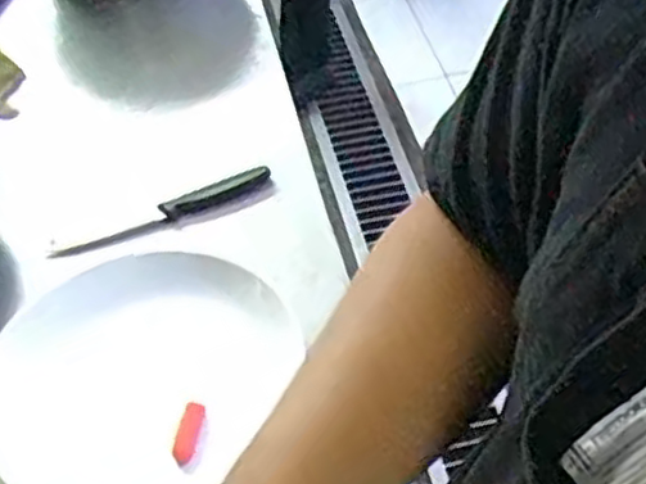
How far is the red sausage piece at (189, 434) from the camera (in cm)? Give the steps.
Edges: (197, 402), (180, 467)
True size across the view ≈ 4.8 cm
Apparent size = √((197 - 180)² + (467 - 402)²) = 67 px
Focal length ≈ 880 px
Depth = focal length × true size / apparent size = 880 × 4.8 / 67 = 63.0 cm
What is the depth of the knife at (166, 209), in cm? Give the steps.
Edges: (50, 258), (270, 174)
True size across the view ≈ 20.9 cm
Apparent size = √((270 - 50)² + (258 - 174)²) = 235 px
Depth = focal length × true size / apparent size = 880 × 20.9 / 235 = 78.3 cm
